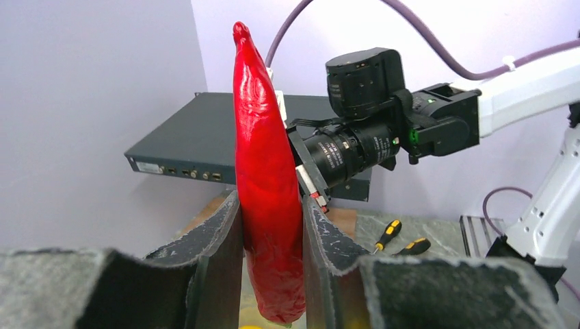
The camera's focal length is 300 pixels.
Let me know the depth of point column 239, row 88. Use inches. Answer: That's 4.6 in.
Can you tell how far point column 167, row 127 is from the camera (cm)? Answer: It's roughly 60.9 cm from the lens.
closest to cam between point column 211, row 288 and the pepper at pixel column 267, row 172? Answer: I'd say point column 211, row 288.
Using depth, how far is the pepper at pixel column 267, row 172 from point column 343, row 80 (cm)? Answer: Somewhere around 18.7 cm.
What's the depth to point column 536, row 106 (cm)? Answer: 31.3 cm or so.
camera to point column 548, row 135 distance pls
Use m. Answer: About 0.611 m.
